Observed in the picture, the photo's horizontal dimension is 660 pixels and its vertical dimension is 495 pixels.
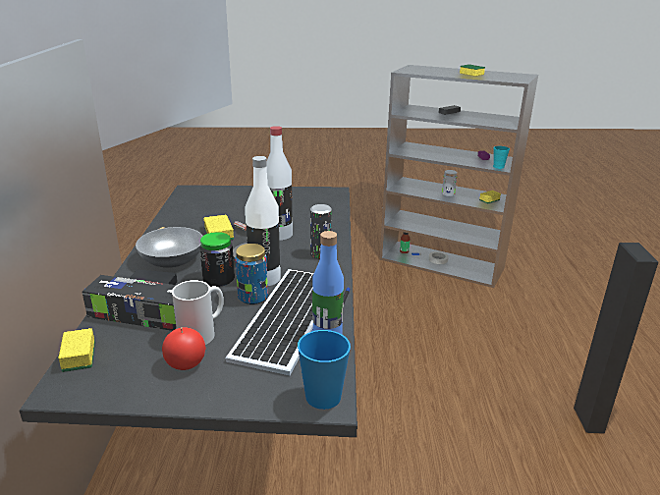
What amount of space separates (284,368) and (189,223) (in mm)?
737

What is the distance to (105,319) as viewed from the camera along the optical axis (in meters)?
1.199

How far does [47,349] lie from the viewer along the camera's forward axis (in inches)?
60.47

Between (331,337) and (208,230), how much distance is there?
65.9 cm

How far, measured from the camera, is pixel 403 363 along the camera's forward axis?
95.51 inches

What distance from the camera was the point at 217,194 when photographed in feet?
6.043

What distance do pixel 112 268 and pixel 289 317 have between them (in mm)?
1053

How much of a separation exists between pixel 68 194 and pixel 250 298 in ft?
2.493

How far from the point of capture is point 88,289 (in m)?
1.185

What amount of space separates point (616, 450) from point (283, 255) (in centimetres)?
140.9

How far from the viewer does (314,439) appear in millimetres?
2035

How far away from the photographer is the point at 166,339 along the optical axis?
104.1 centimetres

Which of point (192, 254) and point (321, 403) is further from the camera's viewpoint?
point (192, 254)

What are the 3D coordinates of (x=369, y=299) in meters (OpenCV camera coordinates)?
(0.196, 0.257, 2.871)

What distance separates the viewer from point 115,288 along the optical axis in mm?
1191

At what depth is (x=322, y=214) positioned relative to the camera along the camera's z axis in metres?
1.398

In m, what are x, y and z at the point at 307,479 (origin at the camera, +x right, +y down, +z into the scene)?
(-0.073, 0.762, 1.879)

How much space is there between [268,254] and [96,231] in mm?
837

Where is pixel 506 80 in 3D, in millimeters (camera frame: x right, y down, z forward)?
(778, -742, 2601)

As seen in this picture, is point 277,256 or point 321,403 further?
point 277,256
